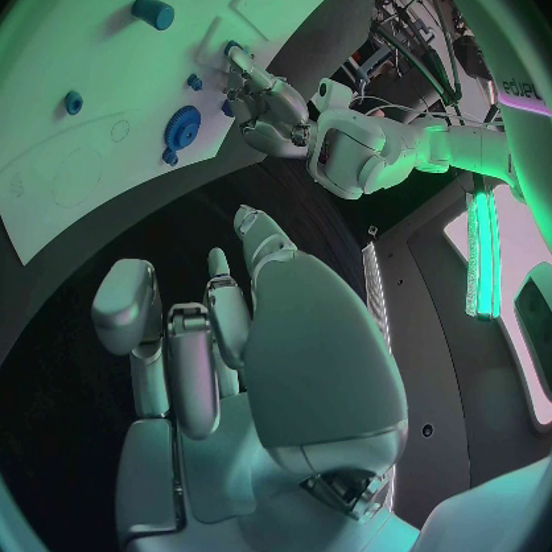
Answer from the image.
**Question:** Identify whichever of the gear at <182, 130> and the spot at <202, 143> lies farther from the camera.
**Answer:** the spot at <202, 143>

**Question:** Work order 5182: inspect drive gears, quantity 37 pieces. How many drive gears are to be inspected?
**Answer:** The work order calls for 37 pieces to be inspected.

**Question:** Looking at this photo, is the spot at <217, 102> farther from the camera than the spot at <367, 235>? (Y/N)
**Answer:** N

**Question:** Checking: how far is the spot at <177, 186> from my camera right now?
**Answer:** 35.6 cm

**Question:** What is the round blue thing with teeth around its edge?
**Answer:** A gear

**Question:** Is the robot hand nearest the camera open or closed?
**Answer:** Partly open

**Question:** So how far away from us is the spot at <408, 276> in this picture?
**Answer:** 187.0 cm

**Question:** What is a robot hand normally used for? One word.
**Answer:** Grasping

